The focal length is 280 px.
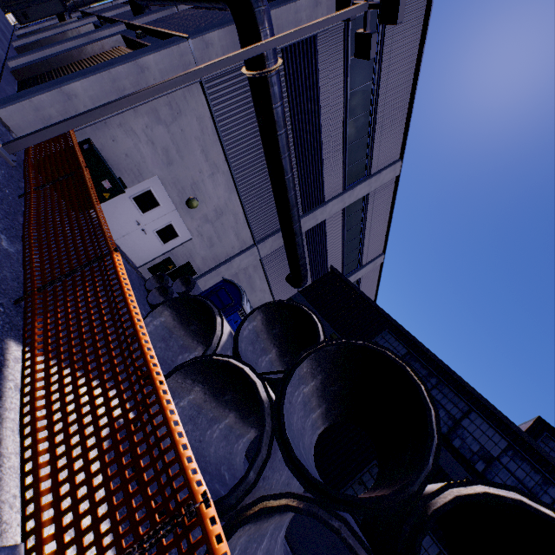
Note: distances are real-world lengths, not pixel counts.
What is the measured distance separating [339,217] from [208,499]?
1596cm

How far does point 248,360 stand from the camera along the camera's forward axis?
6.74m

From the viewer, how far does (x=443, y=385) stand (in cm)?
1011

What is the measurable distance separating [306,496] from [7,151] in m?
8.07

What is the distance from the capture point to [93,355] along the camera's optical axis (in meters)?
4.27

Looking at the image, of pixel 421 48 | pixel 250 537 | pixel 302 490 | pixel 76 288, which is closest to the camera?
pixel 76 288

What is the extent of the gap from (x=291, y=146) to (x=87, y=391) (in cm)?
1148

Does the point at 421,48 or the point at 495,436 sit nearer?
the point at 495,436

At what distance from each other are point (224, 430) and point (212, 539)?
5360 mm

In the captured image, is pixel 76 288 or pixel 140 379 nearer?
pixel 140 379

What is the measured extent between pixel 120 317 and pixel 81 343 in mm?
434

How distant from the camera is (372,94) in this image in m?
12.4

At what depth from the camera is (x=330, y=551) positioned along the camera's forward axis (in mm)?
7887

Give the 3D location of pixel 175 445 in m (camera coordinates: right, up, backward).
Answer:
(-0.74, -1.22, -2.02)

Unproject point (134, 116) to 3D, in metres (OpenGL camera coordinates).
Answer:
(-4.16, 4.69, -8.09)

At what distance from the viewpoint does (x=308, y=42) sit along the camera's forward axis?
31.2 ft

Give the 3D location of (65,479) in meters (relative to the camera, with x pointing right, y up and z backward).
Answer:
(-1.56, -1.48, -2.04)

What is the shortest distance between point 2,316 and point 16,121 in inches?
256

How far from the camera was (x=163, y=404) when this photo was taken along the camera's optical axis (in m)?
2.22

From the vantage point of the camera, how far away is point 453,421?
30.8 ft

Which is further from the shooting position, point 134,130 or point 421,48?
point 421,48

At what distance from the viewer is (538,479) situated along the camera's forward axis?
8.17 metres

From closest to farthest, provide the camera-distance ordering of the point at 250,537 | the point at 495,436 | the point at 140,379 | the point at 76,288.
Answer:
the point at 140,379
the point at 76,288
the point at 250,537
the point at 495,436
